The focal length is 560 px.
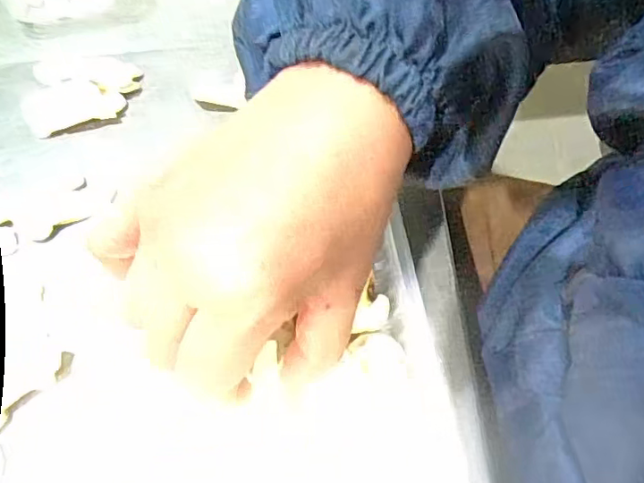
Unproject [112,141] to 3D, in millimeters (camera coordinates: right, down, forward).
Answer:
(-146, -69, 389)

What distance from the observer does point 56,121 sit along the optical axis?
398 millimetres

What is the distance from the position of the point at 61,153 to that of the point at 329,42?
10.40 inches

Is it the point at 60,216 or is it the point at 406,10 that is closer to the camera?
the point at 406,10

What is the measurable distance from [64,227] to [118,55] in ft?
0.543

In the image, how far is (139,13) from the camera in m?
0.482

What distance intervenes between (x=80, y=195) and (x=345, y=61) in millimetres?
238

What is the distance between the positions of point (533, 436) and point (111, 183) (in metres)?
0.295

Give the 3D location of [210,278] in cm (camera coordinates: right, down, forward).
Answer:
(-3.7, 1.2, 18.5)

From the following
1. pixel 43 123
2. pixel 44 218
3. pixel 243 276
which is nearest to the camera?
pixel 243 276

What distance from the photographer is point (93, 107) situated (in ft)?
1.305

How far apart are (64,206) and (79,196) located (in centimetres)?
1.1

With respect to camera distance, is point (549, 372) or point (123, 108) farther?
point (123, 108)

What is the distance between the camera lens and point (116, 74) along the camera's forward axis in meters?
0.417

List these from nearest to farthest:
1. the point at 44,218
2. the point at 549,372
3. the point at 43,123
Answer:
1. the point at 549,372
2. the point at 44,218
3. the point at 43,123

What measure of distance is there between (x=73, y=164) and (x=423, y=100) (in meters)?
0.274

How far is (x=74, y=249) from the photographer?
342 mm

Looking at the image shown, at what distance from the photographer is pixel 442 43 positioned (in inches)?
7.30

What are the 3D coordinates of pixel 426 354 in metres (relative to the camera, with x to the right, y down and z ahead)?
(0.054, 0.059, 0.289)

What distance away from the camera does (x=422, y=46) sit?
0.611 ft

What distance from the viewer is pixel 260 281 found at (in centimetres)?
18.1

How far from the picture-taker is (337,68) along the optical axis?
0.634 feet

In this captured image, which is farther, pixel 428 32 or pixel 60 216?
pixel 60 216
